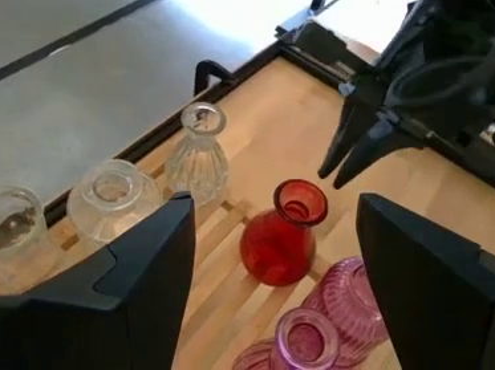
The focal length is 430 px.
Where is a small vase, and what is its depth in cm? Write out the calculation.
Pixel: (195, 165)
Opposite edges: (177, 145), (226, 161)
Apparent span = √((226 − 177)² + (161 − 145)²) = 52 px
Actual span ≈ 5.0 cm
Distance = focal length × actual span / apparent span = 430 × 5.0 / 52 = 41.3 cm
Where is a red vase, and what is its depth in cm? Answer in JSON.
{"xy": [289, 238], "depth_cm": 38.6}
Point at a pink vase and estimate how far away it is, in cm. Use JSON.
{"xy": [301, 349], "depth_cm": 23.1}
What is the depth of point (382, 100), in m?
0.32
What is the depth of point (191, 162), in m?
0.39
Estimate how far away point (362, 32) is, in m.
2.51
